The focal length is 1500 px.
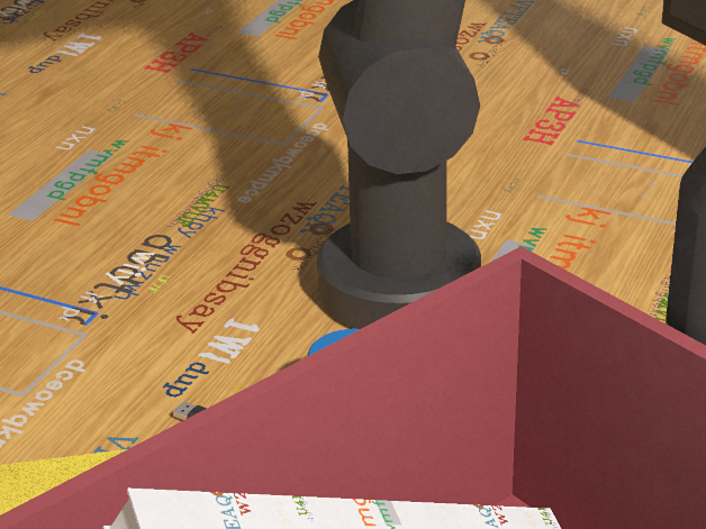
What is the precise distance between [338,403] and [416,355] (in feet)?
0.17

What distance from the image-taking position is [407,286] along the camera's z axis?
1.03 m

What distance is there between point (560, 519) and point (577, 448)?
59 mm

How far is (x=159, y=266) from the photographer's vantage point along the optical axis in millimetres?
1126

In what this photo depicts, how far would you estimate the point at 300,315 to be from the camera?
1.07m

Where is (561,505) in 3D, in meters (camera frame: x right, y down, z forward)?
(0.120, 0.139, 0.864)

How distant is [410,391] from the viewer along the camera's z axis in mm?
790

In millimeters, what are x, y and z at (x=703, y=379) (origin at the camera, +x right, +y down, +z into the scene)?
(171, 56, 734)

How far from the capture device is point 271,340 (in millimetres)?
1042

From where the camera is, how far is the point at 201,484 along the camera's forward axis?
28.01 inches

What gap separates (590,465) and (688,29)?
17.83 inches

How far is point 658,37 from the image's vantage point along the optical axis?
1.45 m

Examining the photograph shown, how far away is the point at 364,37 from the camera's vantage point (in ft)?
3.15

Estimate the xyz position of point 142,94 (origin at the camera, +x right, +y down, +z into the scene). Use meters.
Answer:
(-0.192, -0.155, 1.372)

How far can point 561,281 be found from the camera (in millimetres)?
789

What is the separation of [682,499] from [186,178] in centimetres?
58.6
